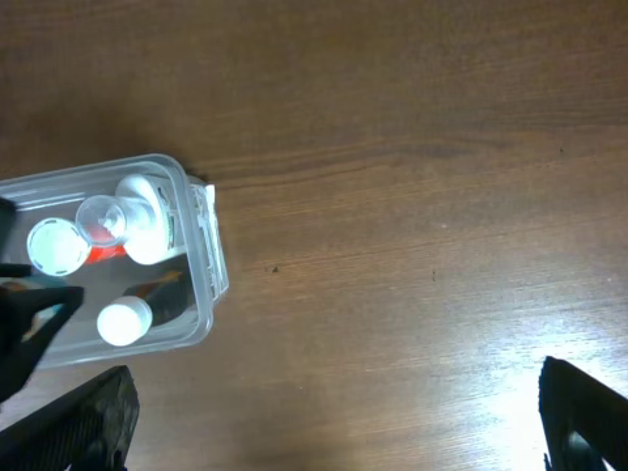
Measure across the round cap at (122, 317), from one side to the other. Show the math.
Actual size ~ 2.8 cm
Opposite edges: (112, 304), (138, 338)
Size in pixels = sqrt((138 - 112)**2 + (338 - 304)**2) = 43 px
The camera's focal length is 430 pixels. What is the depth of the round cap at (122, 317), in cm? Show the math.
Distance = focal length * actual size / size in pixels = 430 * 2.8 / 43 = 28.0 cm
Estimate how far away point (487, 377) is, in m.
0.387
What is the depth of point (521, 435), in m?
0.390
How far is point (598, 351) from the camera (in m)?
0.380
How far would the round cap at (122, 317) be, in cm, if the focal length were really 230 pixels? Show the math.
Distance = focal length * actual size / size in pixels = 230 * 2.8 / 43 = 15.0 cm
